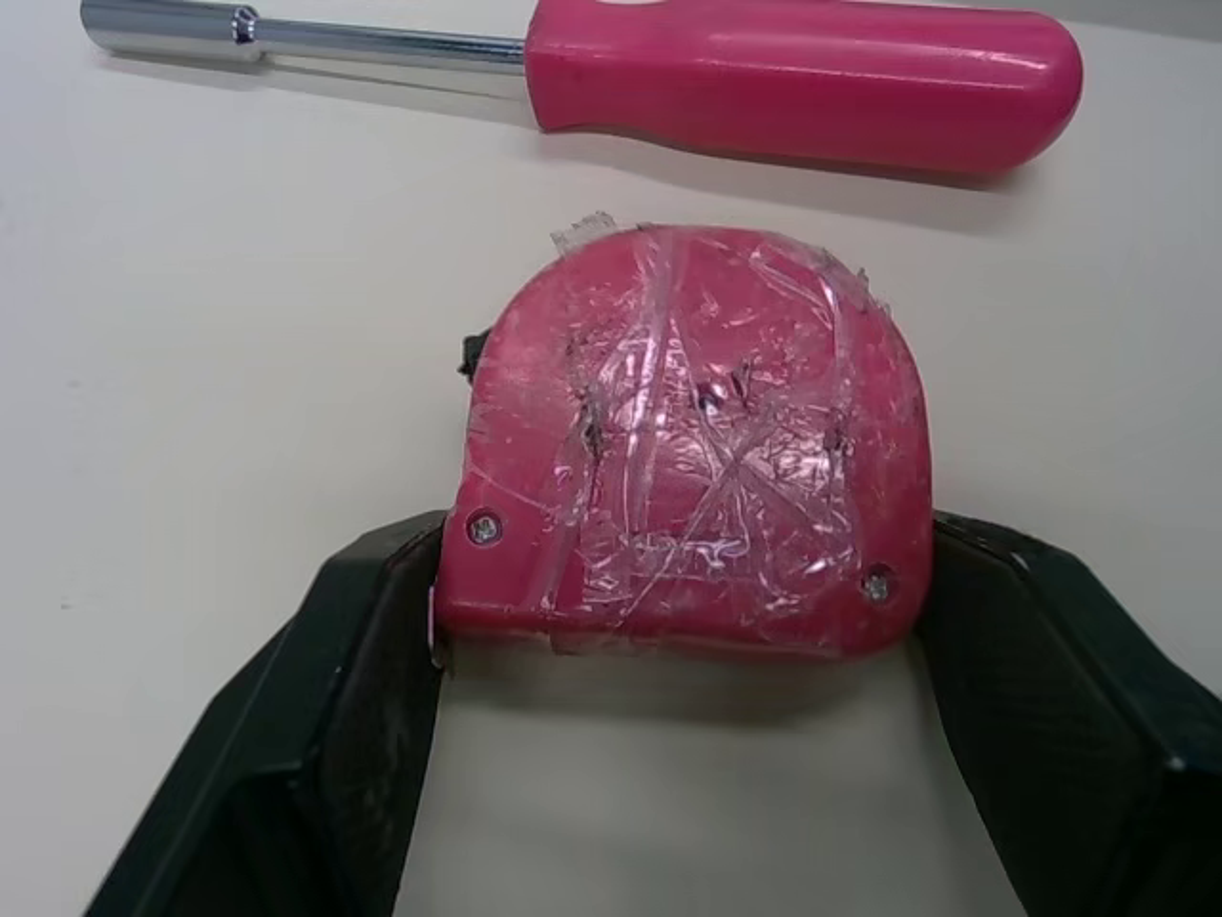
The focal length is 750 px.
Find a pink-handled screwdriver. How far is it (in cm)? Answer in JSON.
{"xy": [881, 85], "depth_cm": 11.2}
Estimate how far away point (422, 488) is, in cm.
10.1
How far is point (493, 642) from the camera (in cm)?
8.7
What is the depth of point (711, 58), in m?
0.116
